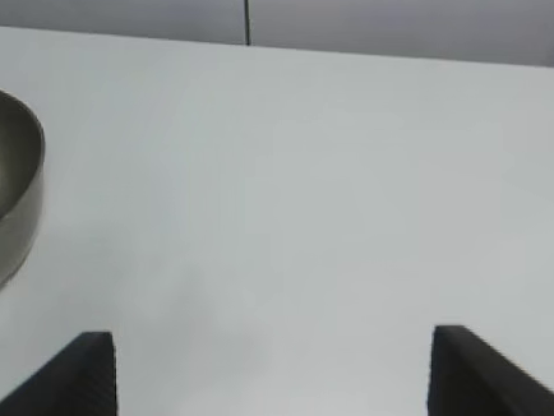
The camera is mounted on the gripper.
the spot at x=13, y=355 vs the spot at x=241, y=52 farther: The spot at x=241, y=52
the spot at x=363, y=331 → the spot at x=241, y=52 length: 11.2 in
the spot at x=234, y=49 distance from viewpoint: 21.4 in
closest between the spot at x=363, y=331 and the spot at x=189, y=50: The spot at x=363, y=331
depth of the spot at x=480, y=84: 20.3 in
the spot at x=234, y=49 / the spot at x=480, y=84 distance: 7.8 in
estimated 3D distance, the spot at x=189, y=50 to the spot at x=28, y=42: 5.3 in
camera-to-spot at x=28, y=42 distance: 21.3 in
